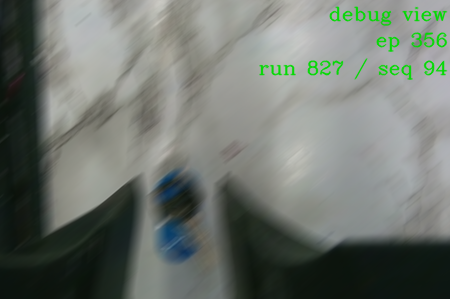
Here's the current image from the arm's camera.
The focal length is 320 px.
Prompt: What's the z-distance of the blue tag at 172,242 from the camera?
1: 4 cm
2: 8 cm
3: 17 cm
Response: 3

